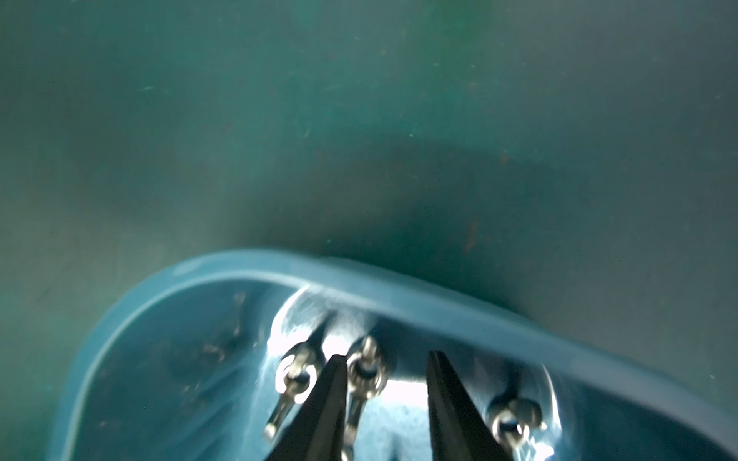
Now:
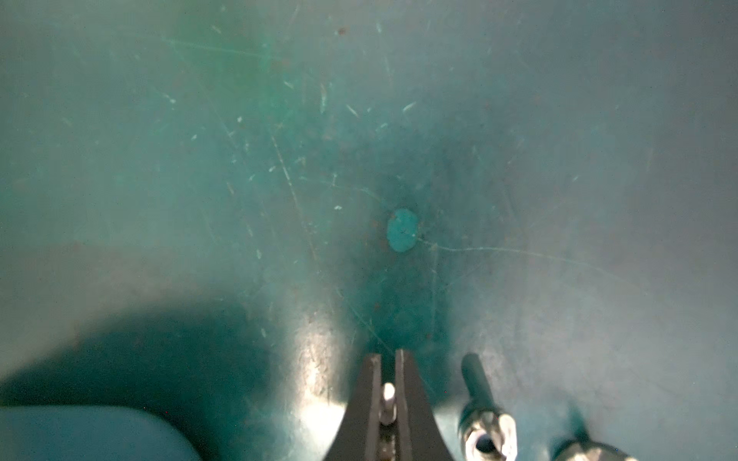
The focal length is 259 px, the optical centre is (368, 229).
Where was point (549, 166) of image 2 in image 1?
out of view
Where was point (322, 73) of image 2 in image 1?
out of view
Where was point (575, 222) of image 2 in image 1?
out of view
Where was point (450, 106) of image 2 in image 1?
out of view
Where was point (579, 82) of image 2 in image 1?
out of view
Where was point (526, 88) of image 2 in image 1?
out of view
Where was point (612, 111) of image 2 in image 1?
out of view
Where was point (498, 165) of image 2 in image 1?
out of view
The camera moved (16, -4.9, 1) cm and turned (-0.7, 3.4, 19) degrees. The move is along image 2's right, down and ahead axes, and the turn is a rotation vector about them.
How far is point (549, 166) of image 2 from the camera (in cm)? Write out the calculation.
In image 1: out of view, so can't triangulate
Estimated depth ≈ 9.7 cm
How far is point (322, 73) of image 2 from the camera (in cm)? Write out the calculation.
In image 1: out of view, so can't triangulate
Estimated depth ≈ 10.0 cm
